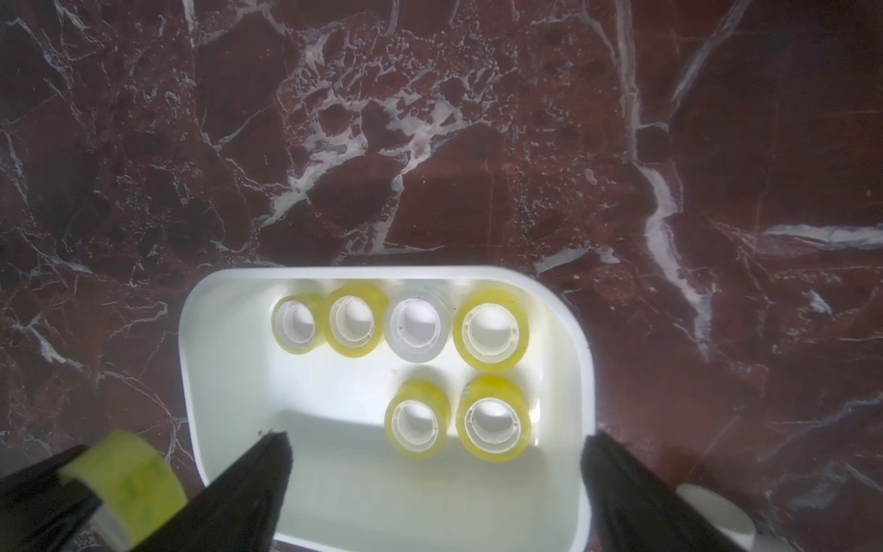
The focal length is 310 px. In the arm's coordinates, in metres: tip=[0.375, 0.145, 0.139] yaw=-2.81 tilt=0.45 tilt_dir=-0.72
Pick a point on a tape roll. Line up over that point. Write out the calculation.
Tape roll: pixel (492, 412)
Where the gripper would land: (475, 341)
Gap right in the picture ≈ 0.012 m
Gap up in the picture ≈ -0.052 m
Picture right, in the arm's axes = (cos(yaw), sin(yaw)) = (cos(-2.81), sin(-2.81)) = (-0.946, -0.326)
Picture up, in the arm's axes = (-sin(yaw), cos(yaw)) = (0.326, -0.946)
Move = gap right × picture right + gap up × picture up = 0.012 × (-0.946, -0.326) + (-0.052) × (0.326, -0.946) = (-0.028, 0.045) m
Target = tip + move = (0.375, 0.145) + (-0.028, 0.045) = (0.347, 0.190) m
Length of the move = √((-0.028)² + 0.045²) = 0.053 m
Already lined up (within 0.02 m)? 0.053 ≥ 0.02, so no
